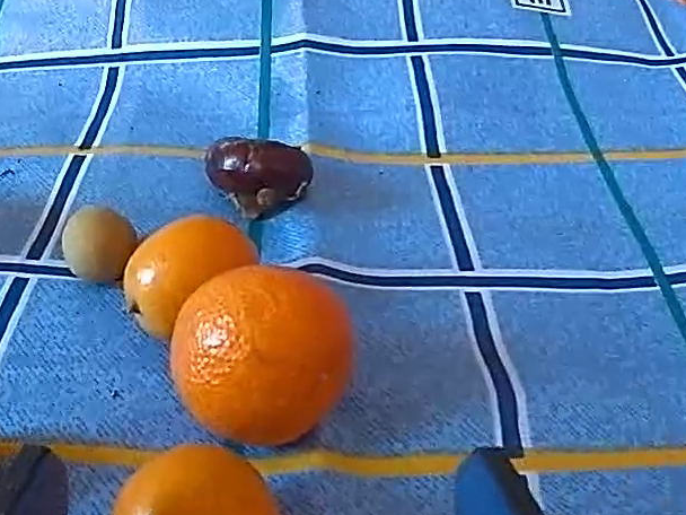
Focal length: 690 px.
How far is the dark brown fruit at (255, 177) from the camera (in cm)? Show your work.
Actual size ≈ 3.9 cm
Endpoints: (207, 177), (314, 177)
Size in the image = 314 - 207 = 107 px
Depth = focal length × actual size / size in the image = 690 × 3.9 / 107 = 25.1 cm
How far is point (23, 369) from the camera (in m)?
0.194
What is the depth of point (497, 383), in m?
0.192
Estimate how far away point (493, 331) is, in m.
0.210
